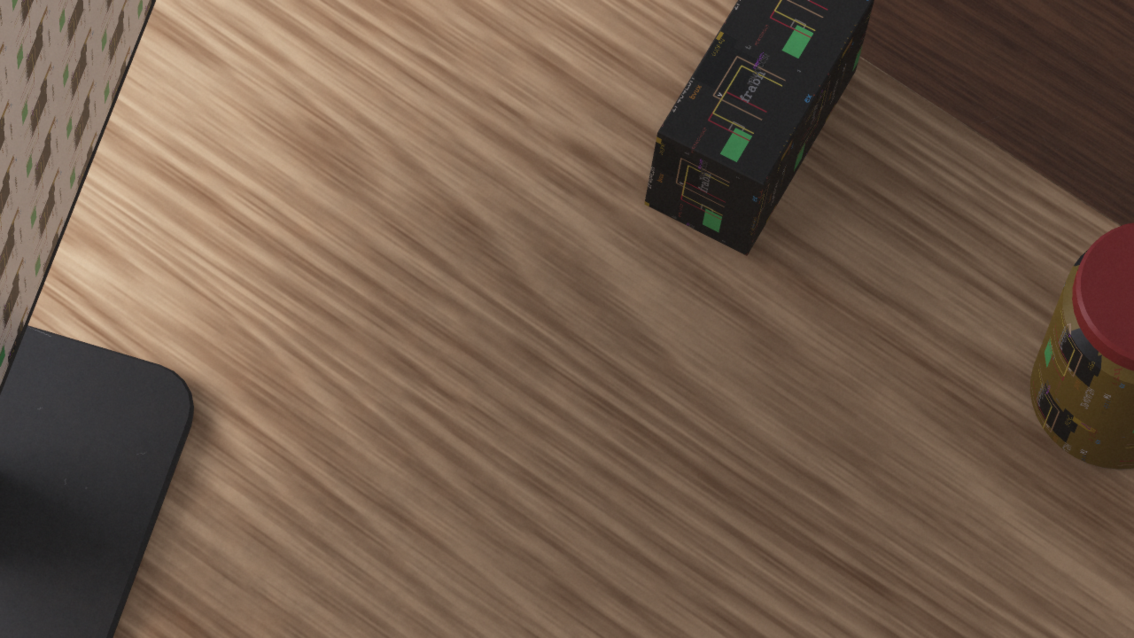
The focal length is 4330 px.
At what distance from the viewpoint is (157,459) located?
7.289 feet

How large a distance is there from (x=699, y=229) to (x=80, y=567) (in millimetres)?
381

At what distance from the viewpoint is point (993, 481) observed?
2.261 metres

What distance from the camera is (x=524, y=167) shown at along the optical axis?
2324 millimetres

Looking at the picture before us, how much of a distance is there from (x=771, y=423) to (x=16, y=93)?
0.492 metres

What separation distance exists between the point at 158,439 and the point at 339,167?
0.624 ft

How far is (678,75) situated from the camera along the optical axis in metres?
2.356

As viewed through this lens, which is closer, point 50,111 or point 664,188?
point 50,111

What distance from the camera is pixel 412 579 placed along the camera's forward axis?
87.12 inches

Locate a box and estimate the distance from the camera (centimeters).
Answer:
(754, 113), 225.5 centimeters

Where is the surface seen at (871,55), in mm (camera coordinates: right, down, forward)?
(225, -195, 3196)

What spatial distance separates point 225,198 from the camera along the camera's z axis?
7.555 feet

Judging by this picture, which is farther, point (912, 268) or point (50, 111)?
point (912, 268)

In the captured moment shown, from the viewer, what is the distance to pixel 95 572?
2191mm

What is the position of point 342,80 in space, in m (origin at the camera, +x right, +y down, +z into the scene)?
(-0.121, -0.129, 2.340)

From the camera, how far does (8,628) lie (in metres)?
2.175

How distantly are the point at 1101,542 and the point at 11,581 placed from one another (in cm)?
56.2
